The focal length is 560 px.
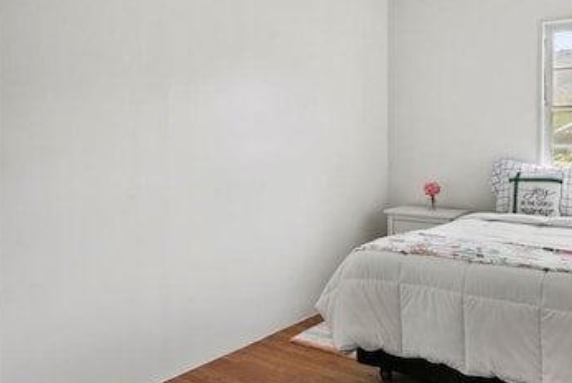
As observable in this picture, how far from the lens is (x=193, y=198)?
10.2ft

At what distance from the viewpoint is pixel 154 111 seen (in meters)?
2.84

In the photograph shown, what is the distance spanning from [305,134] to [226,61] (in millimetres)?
896

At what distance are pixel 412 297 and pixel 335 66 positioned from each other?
217 centimetres

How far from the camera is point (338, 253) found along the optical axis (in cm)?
432

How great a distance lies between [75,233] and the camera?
8.30ft

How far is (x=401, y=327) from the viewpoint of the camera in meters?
2.58

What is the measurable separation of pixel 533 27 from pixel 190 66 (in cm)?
263

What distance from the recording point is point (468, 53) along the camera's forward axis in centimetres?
437

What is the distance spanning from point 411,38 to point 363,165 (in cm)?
117

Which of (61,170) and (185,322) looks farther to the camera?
(185,322)

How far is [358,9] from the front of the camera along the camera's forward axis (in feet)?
14.4

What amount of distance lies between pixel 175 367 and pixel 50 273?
93 centimetres

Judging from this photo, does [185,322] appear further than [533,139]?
No

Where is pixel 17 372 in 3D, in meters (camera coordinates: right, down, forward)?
(-1.08, 0.72, 2.36)

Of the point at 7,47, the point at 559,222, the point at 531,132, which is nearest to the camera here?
the point at 7,47

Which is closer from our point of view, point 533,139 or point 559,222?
point 559,222

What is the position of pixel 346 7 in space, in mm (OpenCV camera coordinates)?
(473, -1430, 4267)

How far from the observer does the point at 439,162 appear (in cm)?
459

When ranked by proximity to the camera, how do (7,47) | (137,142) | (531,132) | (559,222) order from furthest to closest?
(531,132) → (559,222) → (137,142) → (7,47)

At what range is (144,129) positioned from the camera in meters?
2.80

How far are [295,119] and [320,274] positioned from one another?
3.79 ft

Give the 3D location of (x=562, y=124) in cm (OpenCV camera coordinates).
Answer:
(202, -49, 406)
